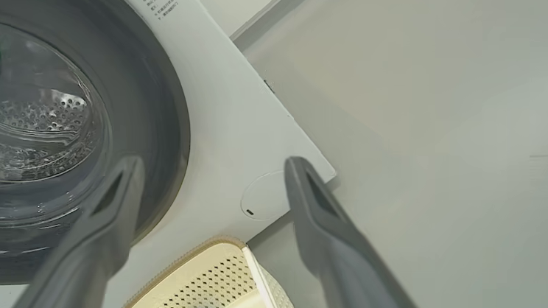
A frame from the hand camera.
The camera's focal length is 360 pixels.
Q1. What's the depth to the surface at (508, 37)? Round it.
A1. 71 cm.

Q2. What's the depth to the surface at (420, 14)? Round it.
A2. 87 cm.

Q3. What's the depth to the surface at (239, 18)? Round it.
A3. 111 cm.

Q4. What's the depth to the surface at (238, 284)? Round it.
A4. 61 cm.

